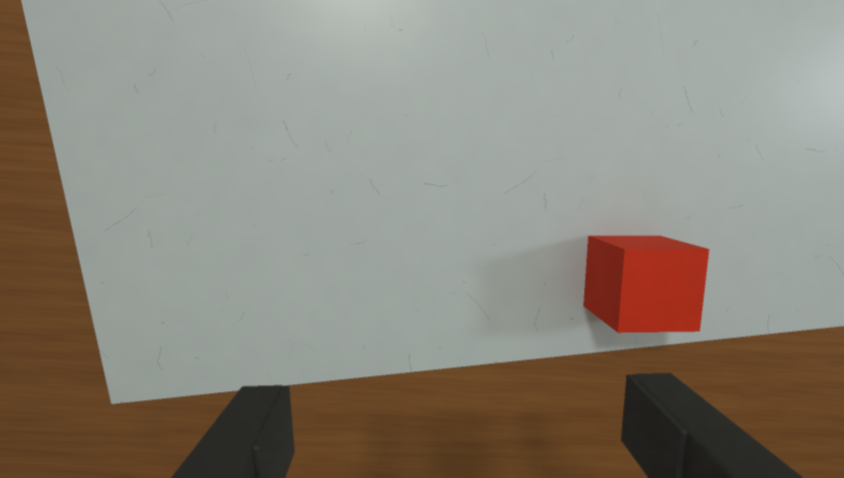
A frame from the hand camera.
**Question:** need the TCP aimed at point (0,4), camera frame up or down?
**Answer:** up

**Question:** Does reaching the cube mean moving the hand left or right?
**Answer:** right

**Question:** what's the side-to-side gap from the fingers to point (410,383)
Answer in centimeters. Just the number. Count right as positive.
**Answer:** -0.9

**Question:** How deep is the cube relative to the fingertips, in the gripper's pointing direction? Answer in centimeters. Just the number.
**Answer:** 12.7

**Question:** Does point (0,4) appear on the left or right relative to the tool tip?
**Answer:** left

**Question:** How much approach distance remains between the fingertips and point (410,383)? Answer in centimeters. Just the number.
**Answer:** 16.5

